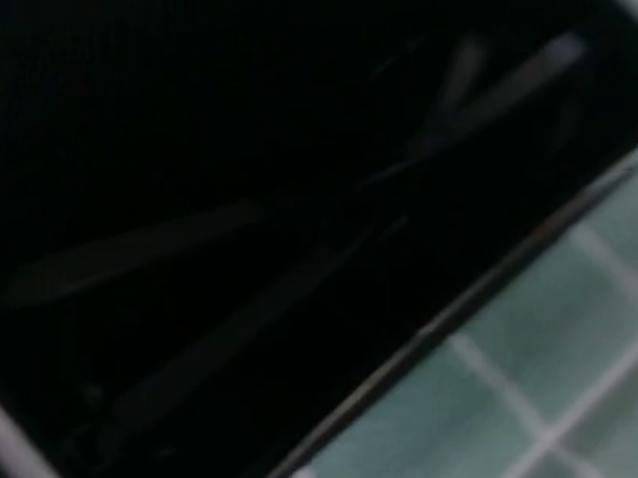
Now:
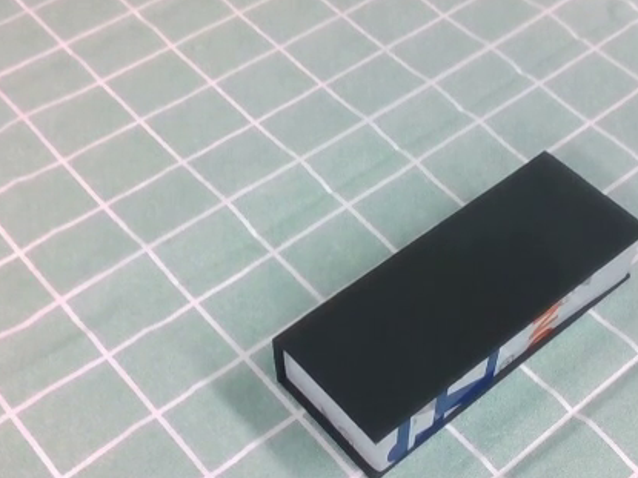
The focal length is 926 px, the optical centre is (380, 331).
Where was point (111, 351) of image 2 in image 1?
out of view
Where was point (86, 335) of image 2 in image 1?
out of view
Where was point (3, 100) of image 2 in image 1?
out of view
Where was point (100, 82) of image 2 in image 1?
out of view
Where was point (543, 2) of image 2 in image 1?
out of view
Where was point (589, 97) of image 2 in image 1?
out of view
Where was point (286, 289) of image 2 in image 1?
out of view
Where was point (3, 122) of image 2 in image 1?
out of view
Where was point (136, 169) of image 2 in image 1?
out of view
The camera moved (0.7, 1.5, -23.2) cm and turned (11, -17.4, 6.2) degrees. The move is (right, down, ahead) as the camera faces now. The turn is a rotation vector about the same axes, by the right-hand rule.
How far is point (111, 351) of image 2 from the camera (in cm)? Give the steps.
In image 1: out of view, so can't triangulate
Estimated depth: about 41.0 cm
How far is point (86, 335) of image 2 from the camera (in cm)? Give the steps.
In image 1: out of view, so can't triangulate
Estimated depth: about 41.5 cm
